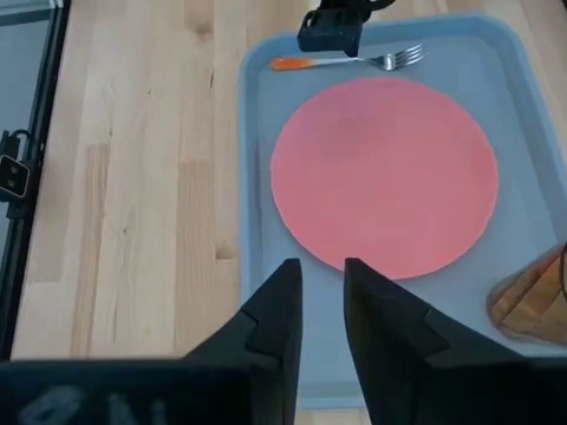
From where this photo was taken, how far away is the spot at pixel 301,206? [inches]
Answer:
17.1 in
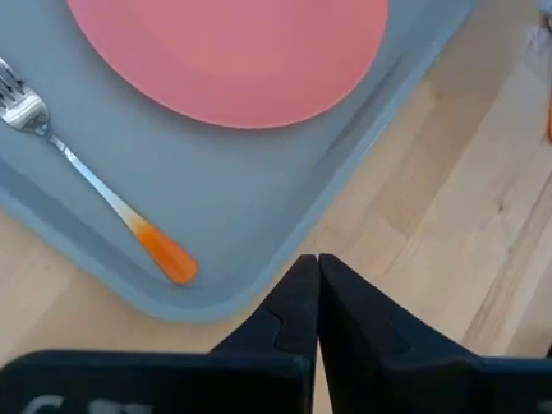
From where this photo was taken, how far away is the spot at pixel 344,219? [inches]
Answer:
13.1 in
